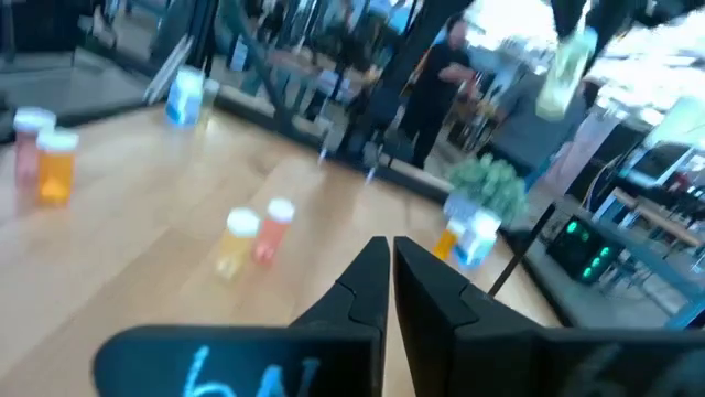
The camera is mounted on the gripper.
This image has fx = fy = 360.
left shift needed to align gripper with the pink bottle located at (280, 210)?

yes

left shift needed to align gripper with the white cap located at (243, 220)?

yes

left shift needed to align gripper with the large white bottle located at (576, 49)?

no

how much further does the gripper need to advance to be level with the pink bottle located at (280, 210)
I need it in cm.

22.8 centimetres

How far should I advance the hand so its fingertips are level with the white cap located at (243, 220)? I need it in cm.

18.1 centimetres

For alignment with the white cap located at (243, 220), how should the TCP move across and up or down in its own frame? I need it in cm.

10.2 centimetres to the left; 6.6 centimetres down

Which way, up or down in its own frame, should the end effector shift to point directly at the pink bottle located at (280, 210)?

down

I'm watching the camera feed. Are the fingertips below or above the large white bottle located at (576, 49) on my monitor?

below

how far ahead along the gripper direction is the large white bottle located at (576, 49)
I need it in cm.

21.6 centimetres

